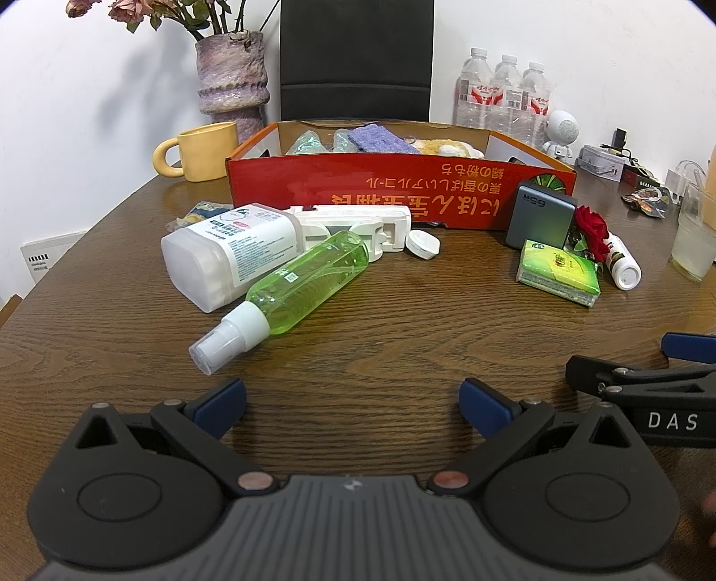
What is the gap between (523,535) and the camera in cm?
4.0

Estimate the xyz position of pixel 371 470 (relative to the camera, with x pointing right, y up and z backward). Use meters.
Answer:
(0.007, -0.070, -0.126)

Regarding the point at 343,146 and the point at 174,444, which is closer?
the point at 174,444

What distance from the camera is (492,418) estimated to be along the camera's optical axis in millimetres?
107

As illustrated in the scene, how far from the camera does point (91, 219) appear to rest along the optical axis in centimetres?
68.2

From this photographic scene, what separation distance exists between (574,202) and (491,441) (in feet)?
0.790

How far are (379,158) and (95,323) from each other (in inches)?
10.09

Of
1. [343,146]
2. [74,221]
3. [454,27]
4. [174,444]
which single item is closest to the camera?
[174,444]

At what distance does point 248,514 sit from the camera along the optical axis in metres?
0.048

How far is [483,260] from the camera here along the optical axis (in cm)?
25.7

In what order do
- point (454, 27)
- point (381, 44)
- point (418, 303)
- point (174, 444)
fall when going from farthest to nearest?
point (454, 27) → point (381, 44) → point (418, 303) → point (174, 444)

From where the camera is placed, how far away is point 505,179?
0.263 meters

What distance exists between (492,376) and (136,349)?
211 millimetres

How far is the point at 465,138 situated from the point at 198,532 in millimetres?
528

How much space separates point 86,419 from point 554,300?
10.68 inches

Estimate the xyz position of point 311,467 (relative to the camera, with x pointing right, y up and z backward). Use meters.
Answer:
(-0.018, -0.070, -0.127)

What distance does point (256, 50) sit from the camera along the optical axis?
17.18 inches

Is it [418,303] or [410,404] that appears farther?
[418,303]

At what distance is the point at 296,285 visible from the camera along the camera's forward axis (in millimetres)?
181

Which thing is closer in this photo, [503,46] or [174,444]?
[174,444]

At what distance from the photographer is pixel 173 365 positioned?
168 mm

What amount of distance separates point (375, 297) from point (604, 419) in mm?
160

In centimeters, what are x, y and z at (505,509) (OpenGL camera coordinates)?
(2.7, -3.7, -4.7)
